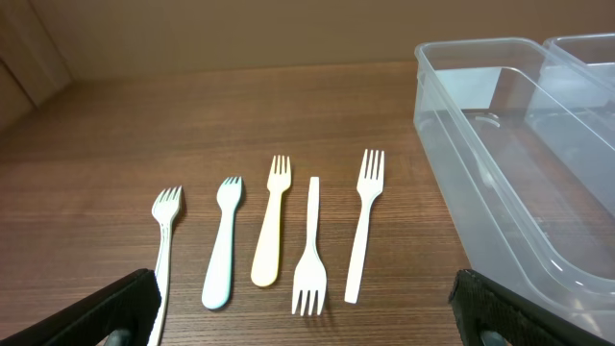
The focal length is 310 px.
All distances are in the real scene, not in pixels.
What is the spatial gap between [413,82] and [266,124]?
256mm

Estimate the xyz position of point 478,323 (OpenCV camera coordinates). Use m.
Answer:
(0.046, 0.040, 0.082)

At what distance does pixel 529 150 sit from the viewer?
0.36 meters

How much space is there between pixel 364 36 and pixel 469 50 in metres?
0.23

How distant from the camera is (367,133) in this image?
1.362ft

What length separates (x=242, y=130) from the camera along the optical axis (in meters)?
0.45

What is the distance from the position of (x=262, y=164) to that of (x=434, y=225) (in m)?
0.20

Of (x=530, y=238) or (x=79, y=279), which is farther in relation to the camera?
(x=79, y=279)

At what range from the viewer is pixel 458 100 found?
413 mm

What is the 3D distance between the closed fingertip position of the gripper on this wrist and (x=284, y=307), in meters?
0.17

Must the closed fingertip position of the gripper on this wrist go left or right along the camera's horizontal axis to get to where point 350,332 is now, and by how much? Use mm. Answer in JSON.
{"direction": "right", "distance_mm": 32}

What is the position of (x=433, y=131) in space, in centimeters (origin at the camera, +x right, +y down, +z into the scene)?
(13.7, -4.6, 33.7)

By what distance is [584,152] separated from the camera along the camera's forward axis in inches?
12.18

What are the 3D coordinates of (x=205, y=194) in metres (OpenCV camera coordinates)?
(-0.115, 0.023, 0.350)

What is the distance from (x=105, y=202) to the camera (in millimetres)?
354

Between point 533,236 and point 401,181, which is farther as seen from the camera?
point 401,181

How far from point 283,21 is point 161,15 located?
8.60 inches

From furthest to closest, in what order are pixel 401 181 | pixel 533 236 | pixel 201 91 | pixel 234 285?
pixel 201 91 → pixel 401 181 → pixel 234 285 → pixel 533 236

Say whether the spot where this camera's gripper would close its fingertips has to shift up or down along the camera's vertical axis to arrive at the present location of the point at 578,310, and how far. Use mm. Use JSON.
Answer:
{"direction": "down", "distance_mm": 32}

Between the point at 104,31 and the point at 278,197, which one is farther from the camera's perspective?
the point at 104,31

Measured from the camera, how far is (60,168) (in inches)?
16.15

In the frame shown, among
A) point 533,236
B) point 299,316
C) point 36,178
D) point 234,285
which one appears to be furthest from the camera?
point 36,178

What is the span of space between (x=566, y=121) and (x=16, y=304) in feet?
1.81

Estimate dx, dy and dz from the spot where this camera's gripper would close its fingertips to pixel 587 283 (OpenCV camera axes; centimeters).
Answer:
(12.4, 1.4, 4.1)

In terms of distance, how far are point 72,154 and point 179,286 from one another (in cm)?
30.4

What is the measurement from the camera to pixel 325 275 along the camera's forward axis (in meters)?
0.26

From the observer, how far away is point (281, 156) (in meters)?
0.39
